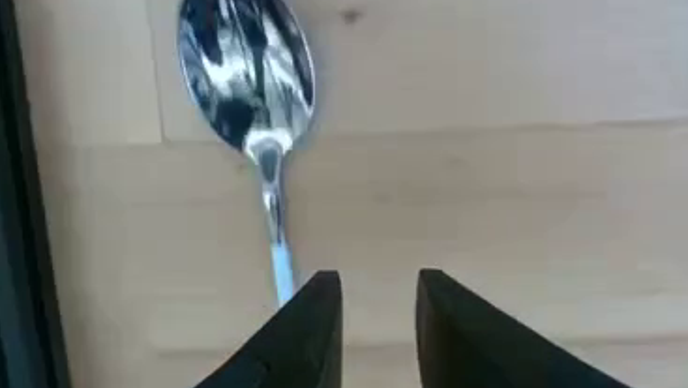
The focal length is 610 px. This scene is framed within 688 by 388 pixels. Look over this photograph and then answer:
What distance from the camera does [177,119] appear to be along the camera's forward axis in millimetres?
166

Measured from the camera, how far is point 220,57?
14.9cm

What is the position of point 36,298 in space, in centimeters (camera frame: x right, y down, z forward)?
(-9.0, 3.1, 17.2)

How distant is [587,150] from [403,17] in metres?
0.059

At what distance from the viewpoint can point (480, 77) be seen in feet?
0.521

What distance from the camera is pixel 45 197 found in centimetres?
17.3

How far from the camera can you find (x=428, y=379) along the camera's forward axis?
9.5 cm

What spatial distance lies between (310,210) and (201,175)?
0.105 ft

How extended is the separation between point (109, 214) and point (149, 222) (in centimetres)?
1.2

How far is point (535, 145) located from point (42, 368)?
15.3cm

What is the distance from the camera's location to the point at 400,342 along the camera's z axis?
0.176m

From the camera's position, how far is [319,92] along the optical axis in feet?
0.531

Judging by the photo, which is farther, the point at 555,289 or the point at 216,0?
the point at 555,289

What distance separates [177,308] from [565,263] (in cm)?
11.1

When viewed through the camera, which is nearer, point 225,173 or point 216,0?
point 216,0

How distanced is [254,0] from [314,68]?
2.4cm

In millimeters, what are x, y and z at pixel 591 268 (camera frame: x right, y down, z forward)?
(67, 20, 168)

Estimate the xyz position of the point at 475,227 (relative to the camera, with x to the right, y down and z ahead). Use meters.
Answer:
(0.035, 0.009, 0.168)

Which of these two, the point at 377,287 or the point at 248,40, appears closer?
the point at 248,40

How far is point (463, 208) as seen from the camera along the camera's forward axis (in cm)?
16.7

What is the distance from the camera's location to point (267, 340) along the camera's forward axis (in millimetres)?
76
